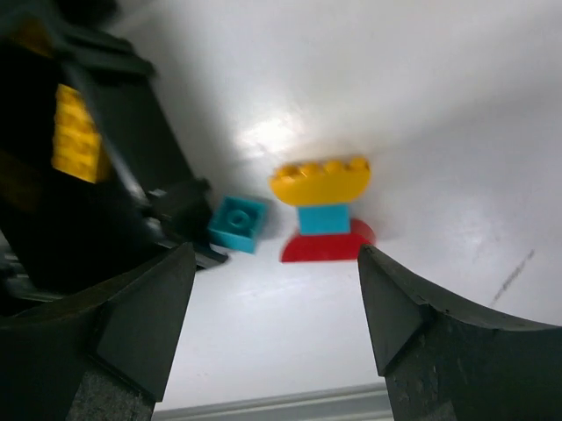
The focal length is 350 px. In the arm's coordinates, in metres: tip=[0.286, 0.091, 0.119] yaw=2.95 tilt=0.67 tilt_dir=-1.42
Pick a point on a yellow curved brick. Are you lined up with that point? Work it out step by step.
Yellow curved brick: pixel (332, 181)
Spot straight below the gripper: (309, 211)
Offset right in the image ≈ 0.014 m
Offset up in the image ≈ 0.019 m
Image right, in the arm's axes = (cos(yaw), sin(yaw)) = (cos(2.95), sin(2.95)) = (-0.982, 0.190)
Image up, in the arm's axes = (-sin(yaw), cos(yaw)) = (-0.190, -0.982)
Move = offset right * image right + offset up * image up = 0.014 * (-0.982, 0.190) + 0.019 * (-0.190, -0.982) = (-0.017, -0.016) m
Target = tip + move = (0.286, 0.091) + (-0.017, -0.016) = (0.269, 0.075) m
Length of the move = sqrt((-0.017)^2 + (-0.016)^2) = 0.023 m
Lined up (within 0.02 m)? 0.023 >= 0.02, so no
